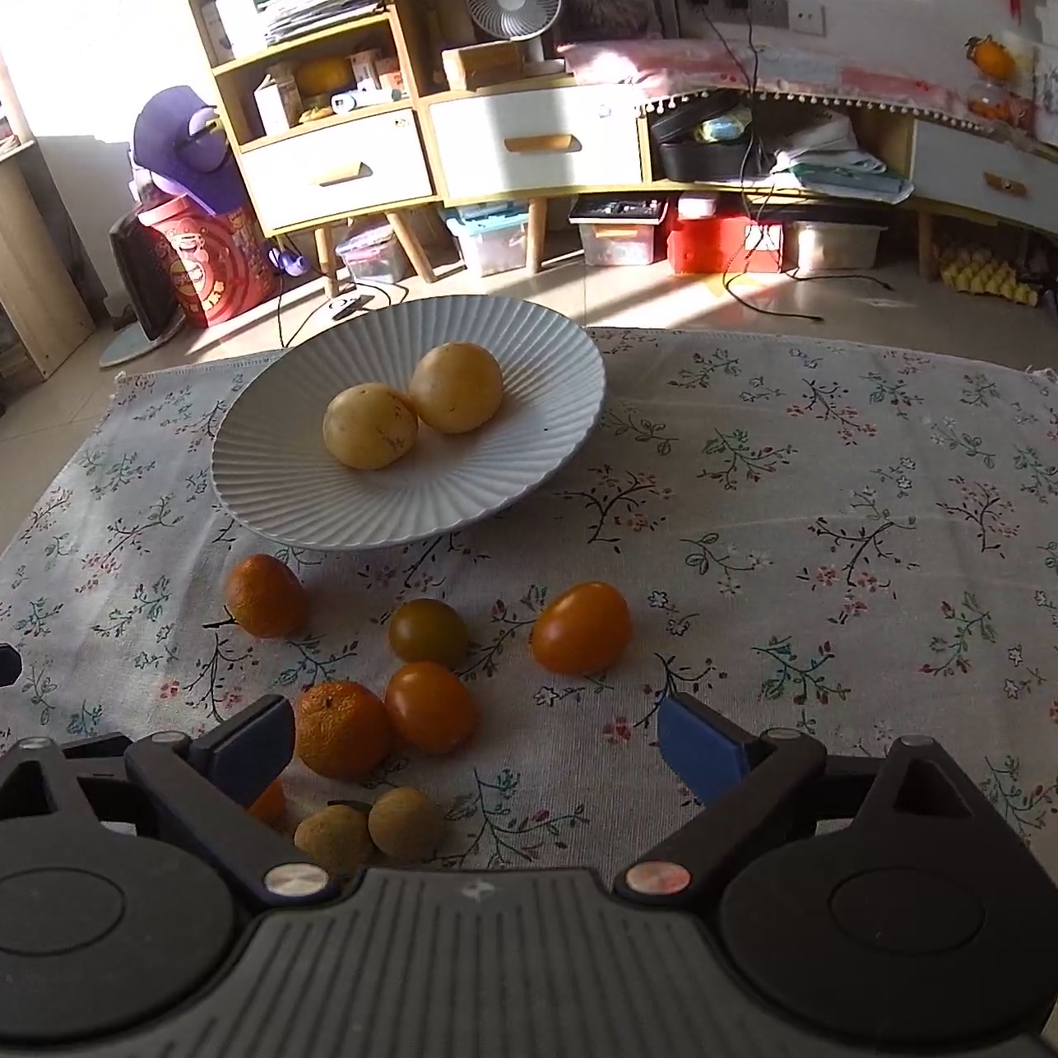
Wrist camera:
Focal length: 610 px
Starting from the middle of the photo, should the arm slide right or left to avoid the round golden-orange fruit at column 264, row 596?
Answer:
right
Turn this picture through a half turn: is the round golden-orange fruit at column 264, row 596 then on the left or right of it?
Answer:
right
